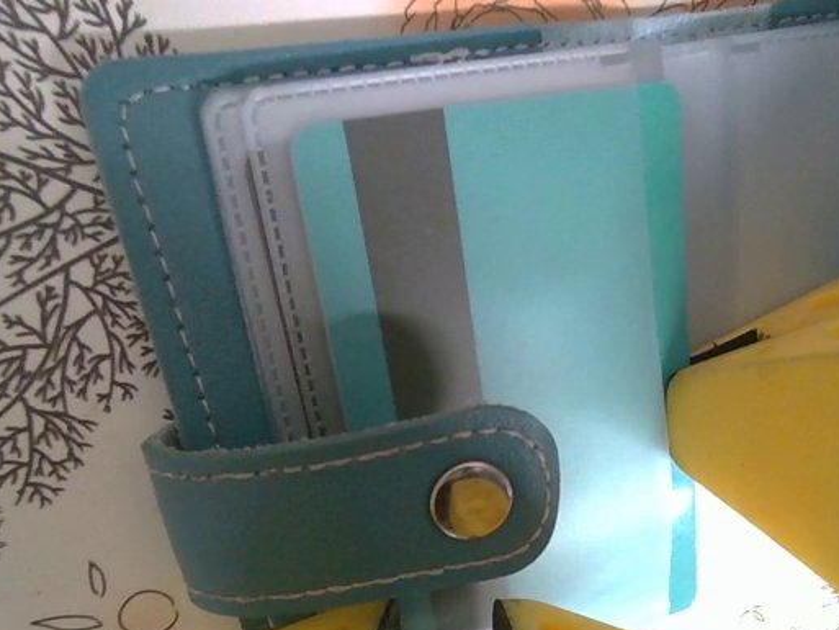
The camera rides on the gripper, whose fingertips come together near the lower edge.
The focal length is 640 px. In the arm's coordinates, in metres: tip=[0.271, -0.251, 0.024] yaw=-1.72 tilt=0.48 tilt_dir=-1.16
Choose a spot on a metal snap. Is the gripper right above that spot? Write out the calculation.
Metal snap: at (471, 499)
Spot straight below the gripper: (447, 627)
Offset right in the image ≈ -0.004 m
Offset up in the image ≈ 0.026 m
Image right, in the arm's axes = (cos(yaw), sin(yaw)) = (cos(-1.72), sin(-1.72)) = (-0.149, -0.989)
Image up, in the arm's axes = (-sin(yaw), cos(yaw)) = (0.989, -0.149)
Move = offset right · image right + offset up · image up = -0.004 · (-0.149, -0.989) + 0.026 · (0.989, -0.149) = (0.026, 0.000) m
Target = tip + move = (0.271, -0.251) + (0.026, 0.000) = (0.297, -0.251) m
Length of the move = √(0.026² + 0.000²) = 0.026 m
Lined up (within 0.02 m)? 0.026 ≥ 0.02, so no
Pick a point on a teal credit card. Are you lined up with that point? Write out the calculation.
Teal credit card: at (561, 295)
Spot straight below the gripper: (447, 627)
Offset right in the image ≈ 0.016 m
Offset up in the image ≈ 0.048 m
Image right, in the arm's axes = (cos(yaw), sin(yaw)) = (cos(-1.72), sin(-1.72)) = (-0.149, -0.989)
Image up, in the arm's axes = (-sin(yaw), cos(yaw)) = (0.989, -0.149)
Move = offset right · image right + offset up · image up = 0.016 · (-0.149, -0.989) + 0.048 · (0.989, -0.149) = (0.045, -0.023) m
Target = tip + move = (0.271, -0.251) + (0.045, -0.023) = (0.316, -0.274) m
Length of the move = √(0.045² + (-0.023)²) = 0.051 m
Lined up (within 0.02 m)? 0.051 ≥ 0.02, so no
